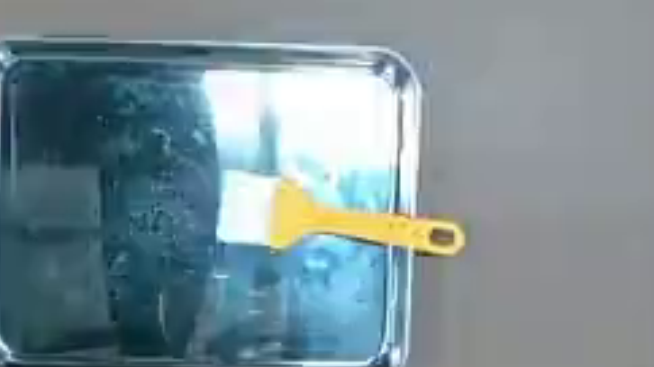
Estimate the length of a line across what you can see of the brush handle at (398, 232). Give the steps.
Actual size ≈ 9.3 cm
Edges: (310, 221), (463, 240)
Size in the image = √((463 - 310)² + (240 - 221)²) = 154 px
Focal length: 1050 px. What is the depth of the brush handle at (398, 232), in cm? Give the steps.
Distance from the camera = focal length × actual size / size in the image = 1050 × 9.3 / 154 = 63.4 cm
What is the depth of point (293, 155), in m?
0.631
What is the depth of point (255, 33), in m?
0.623
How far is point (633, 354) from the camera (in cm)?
64.9
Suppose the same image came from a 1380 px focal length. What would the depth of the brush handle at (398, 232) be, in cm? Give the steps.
Distance from the camera = focal length × actual size / size in the image = 1380 × 9.3 / 154 = 83.3 cm
